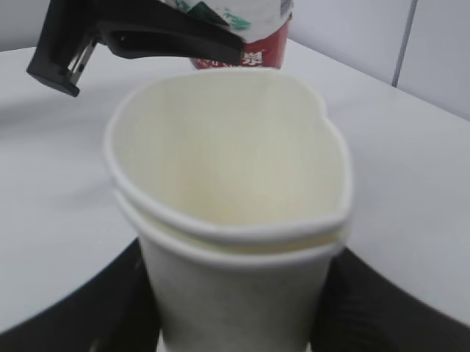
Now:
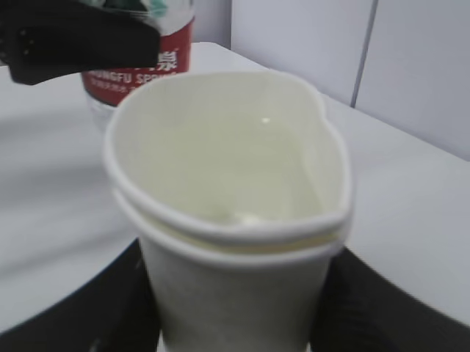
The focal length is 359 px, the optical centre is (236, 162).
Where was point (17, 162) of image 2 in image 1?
[70, 138]
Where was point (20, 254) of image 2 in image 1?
[82, 226]
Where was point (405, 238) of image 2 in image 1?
[459, 224]
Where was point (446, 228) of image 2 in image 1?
out of view
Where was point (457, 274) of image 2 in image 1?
out of view
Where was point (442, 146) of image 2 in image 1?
out of view
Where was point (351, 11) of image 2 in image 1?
out of view
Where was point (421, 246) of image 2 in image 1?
out of view
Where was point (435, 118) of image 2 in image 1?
out of view
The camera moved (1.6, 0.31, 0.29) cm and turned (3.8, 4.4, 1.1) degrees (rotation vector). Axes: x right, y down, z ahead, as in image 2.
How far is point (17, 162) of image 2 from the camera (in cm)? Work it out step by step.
Match in image 1: (70, 138)
Lens distortion: small
Without the rotation = (70, 138) rotated by (-3.8, -4.4, -1.1) degrees = (35, 165)
Shift in x = 35 - 17 = 18 px
Pixels from centre = 35 - 236 = -201 px
Depth = (focal length * move right - pixels from centre * move ahead) / shift = (359 * 1.6 - (-201) * 0.29) / 18 = (574.4 - (-58.29)) / 18 = 632.69 / 18 = 35.1 cm
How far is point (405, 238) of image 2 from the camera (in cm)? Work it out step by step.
Match in image 1: (459, 224)
Lens distortion: small
Without the rotation = (459, 224) rotated by (-3.8, -4.4, -1.1) degrees = (426, 242)
Shift in x = 426 - 405 = 21 px
Pixels from centre = 426 - 236 = 190 px
Depth = (focal length * move right - pixels from centre * move ahead) / shift = (359 * 1.6 - 190 * 0.29) / 21 = (574.4 - 55.1) / 21 = 519.3 / 21 = 24.7 cm
